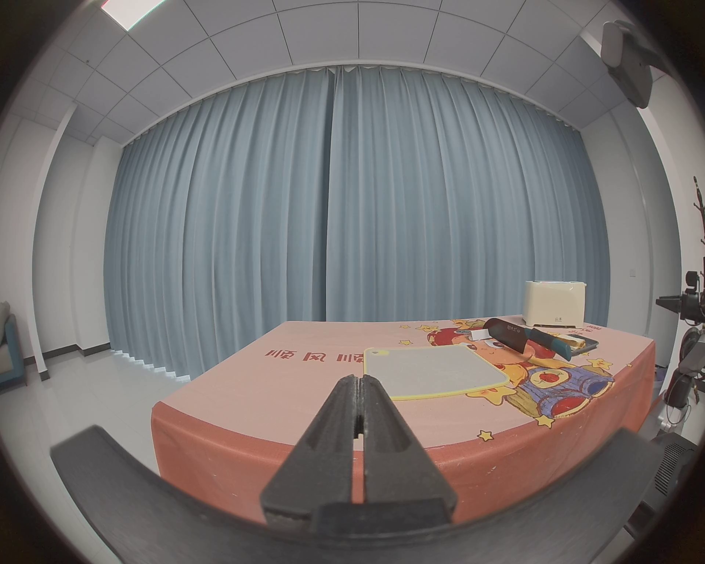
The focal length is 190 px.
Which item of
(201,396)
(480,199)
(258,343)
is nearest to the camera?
(201,396)

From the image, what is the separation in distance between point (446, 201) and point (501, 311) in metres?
0.89

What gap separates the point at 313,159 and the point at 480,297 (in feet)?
4.95

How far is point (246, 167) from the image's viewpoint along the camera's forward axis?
1206 millimetres

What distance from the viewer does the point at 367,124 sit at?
1174 millimetres

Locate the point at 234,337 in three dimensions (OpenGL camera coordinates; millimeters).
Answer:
(-873, -420, -1260)

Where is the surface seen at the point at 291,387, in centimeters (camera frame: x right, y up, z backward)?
(-9.9, -17.6, -28.4)

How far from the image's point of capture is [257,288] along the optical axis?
4.035ft

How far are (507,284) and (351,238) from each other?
3.880 ft

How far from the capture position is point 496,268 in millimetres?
1162

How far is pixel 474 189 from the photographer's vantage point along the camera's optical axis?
113.6 cm

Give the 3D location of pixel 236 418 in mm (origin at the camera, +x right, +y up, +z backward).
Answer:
(-152, -180, -194)

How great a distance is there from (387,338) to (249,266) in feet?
3.74

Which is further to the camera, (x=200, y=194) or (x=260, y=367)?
(x=200, y=194)

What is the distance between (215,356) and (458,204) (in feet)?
7.08

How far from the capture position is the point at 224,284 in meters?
1.26

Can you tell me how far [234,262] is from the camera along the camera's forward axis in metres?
1.22

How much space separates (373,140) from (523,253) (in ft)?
4.61

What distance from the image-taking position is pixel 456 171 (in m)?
1.15

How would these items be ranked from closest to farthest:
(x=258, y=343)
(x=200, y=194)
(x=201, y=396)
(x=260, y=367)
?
1. (x=201, y=396)
2. (x=260, y=367)
3. (x=258, y=343)
4. (x=200, y=194)

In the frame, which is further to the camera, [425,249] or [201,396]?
[425,249]

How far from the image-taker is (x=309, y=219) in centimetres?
118.3
